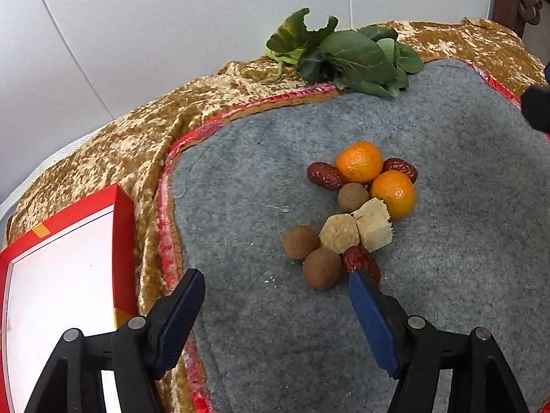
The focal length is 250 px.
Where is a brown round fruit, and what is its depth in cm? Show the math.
Pixel: (321, 267)
Edges: (312, 287), (331, 250)
Apparent span = sqrt((331 - 312)^2 + (287 - 250)^2) = 42 px
Actual span ≈ 2.5 cm
Distance from the camera = focal length * actual span / apparent span = 250 * 2.5 / 42 = 14.9 cm
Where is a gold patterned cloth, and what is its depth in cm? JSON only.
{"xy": [128, 152], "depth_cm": 24.5}
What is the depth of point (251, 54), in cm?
30.7
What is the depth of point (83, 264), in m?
0.18
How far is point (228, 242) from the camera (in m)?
0.17
